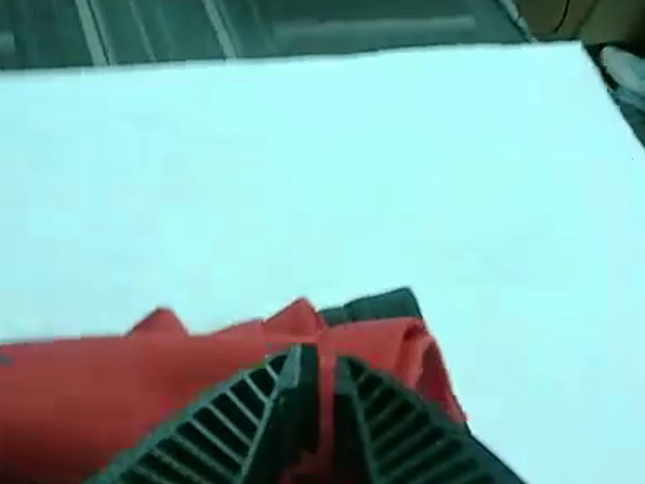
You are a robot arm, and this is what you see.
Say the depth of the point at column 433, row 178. about 12.5 inches
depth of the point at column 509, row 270 about 11.7 inches
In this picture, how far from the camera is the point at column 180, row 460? about 4.1 inches
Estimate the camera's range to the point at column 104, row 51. about 53.4 inches
